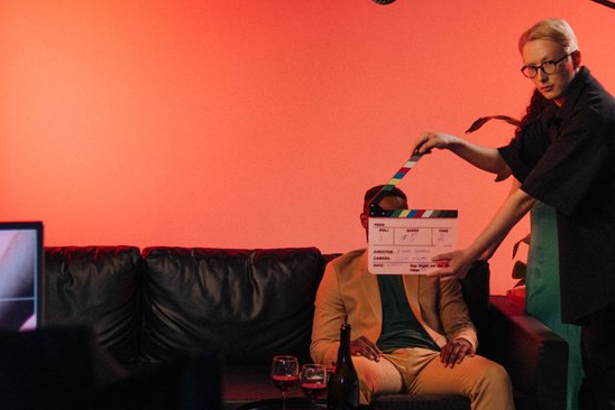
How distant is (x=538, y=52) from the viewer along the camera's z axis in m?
3.41

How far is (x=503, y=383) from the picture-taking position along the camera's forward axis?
10.7 ft

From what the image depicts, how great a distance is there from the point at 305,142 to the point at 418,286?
1207mm

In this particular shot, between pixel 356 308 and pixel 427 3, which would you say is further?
pixel 427 3

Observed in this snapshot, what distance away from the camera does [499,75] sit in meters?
4.73

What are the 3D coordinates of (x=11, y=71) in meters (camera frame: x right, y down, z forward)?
(-1.22, -0.55, 4.54)

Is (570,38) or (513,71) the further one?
(513,71)

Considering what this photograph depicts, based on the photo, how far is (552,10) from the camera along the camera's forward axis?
4.73 metres

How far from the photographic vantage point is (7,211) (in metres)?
4.57

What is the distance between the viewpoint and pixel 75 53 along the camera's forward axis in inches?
180

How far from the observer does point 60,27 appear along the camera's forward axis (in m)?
4.55

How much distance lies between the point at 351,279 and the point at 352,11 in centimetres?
147

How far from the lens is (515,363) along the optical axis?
3543 millimetres

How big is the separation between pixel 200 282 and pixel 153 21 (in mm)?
1285

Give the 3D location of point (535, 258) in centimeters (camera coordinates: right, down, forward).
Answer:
(81, 19, 376)

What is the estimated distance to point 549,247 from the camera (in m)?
3.71

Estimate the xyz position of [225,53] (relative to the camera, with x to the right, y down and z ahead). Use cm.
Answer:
(-35, -65, 461)

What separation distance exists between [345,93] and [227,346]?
54.1 inches

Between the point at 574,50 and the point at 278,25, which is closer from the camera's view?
the point at 574,50

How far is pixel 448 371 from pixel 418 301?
37 centimetres

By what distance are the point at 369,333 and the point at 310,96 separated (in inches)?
55.6
